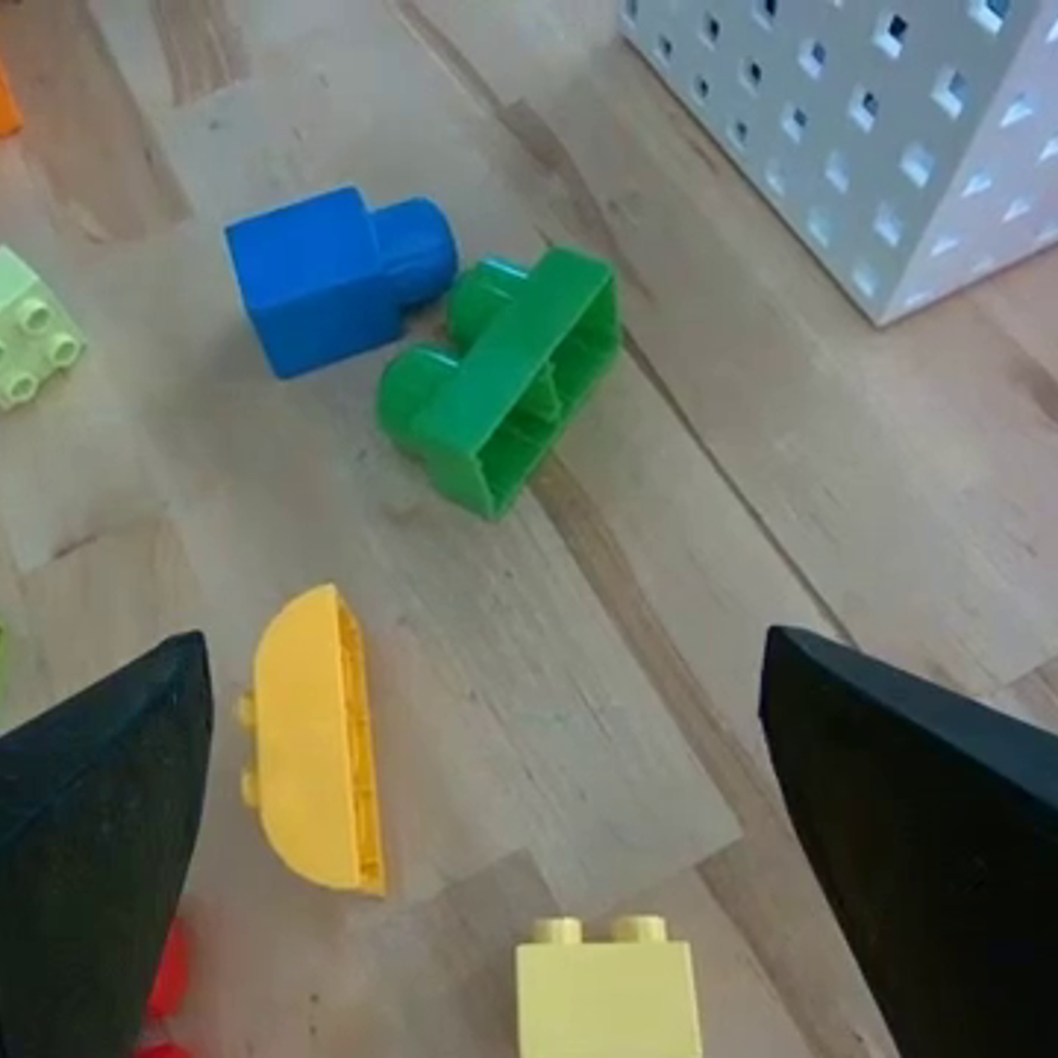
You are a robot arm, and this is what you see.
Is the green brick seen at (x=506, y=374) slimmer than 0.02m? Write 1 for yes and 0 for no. 0
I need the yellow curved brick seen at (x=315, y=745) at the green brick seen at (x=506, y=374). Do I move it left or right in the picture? right
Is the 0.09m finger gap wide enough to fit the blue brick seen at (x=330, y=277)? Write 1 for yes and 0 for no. 1
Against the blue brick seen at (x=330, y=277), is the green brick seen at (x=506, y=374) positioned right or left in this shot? right
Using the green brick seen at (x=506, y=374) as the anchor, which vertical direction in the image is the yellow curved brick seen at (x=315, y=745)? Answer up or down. down
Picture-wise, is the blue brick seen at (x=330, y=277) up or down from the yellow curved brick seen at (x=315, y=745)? up
